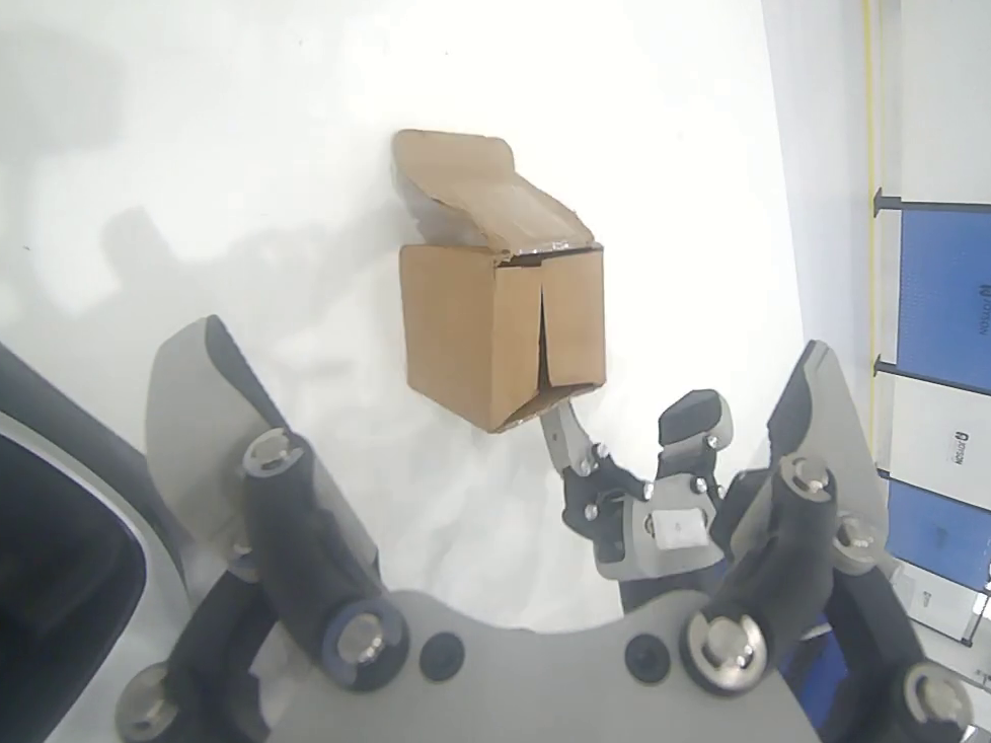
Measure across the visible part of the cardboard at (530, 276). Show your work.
Real size ≈ 10.8 cm
Endpoints: (401, 283), (602, 273)
Apparent size = sqrt((602 - 401)^2 + (283 - 273)^2) = 201 px
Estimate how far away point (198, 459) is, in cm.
8.4
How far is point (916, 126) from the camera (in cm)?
254.9
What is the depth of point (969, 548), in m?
3.894
